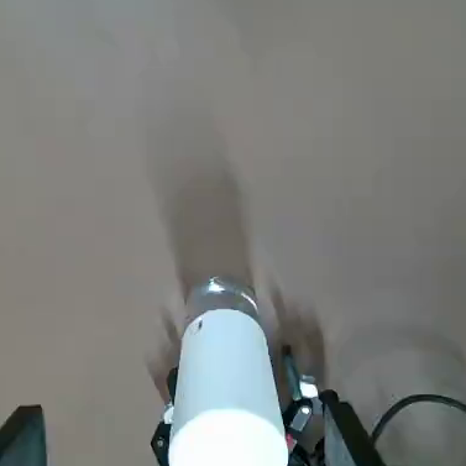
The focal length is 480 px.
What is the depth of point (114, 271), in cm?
38.8
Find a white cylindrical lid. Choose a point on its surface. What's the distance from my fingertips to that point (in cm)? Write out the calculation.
Where the fingertips would meet: at (189, 405), depth ≈ 15.6 cm
White cylindrical lid: at (229, 446), depth ≈ 22.6 cm
Ahead = object depth − fingertip depth = 22.6 − 15.6 = 7.0 cm
Right of the fingertips ≈ 1.5 cm
Down from the fingertips ≈ 4.4 cm
Total distance = √(ahead² + right² + down²) = √(7.0² + 1.5² + 4.4²) = 8.4 cm
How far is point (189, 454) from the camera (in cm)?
22.6
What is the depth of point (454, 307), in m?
0.400
